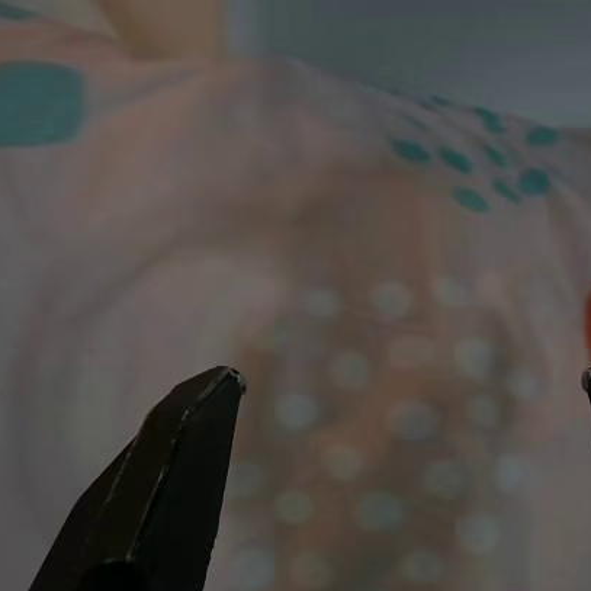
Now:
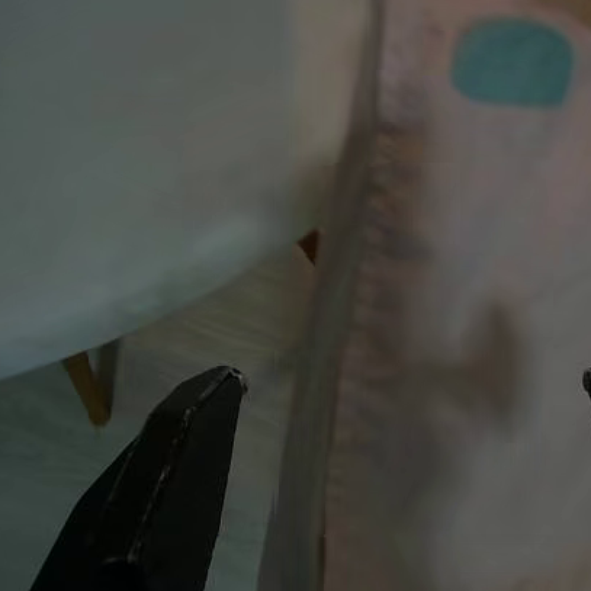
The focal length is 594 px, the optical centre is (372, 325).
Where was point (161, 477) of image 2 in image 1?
on the gripper
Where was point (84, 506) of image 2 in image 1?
on the gripper
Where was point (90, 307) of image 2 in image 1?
out of view
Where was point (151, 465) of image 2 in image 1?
on the gripper
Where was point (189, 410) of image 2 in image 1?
on the gripper
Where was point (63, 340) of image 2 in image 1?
out of view
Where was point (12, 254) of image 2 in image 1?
out of view
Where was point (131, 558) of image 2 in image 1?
on the gripper
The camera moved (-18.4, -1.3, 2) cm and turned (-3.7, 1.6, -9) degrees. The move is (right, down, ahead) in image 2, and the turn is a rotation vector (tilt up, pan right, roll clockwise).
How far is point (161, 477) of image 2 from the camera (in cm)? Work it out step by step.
Match in image 1: it moves with the camera, so can't triangulate
Depth by eye ~ 7.7 cm
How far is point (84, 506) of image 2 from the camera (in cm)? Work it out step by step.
Match in image 1: it moves with the camera, so can't triangulate
Depth by eye ~ 7.4 cm
